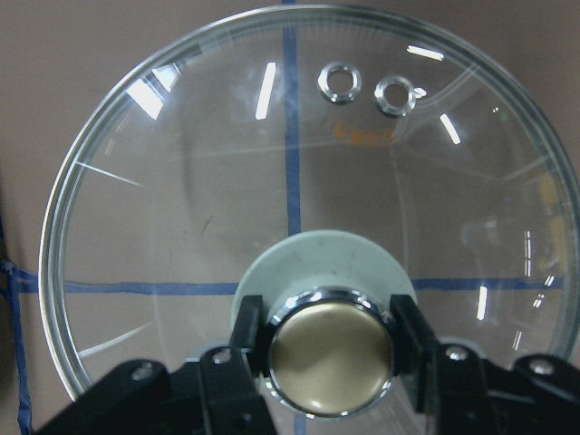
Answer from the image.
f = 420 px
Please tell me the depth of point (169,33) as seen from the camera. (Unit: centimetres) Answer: About 28.6 centimetres.
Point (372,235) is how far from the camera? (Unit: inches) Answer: About 11.9 inches.
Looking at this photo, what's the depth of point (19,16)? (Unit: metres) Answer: About 0.293 metres.
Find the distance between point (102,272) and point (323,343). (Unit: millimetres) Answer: About 236 millimetres.
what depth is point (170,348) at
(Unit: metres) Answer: About 0.317 metres.
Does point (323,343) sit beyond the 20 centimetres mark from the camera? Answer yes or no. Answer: No.
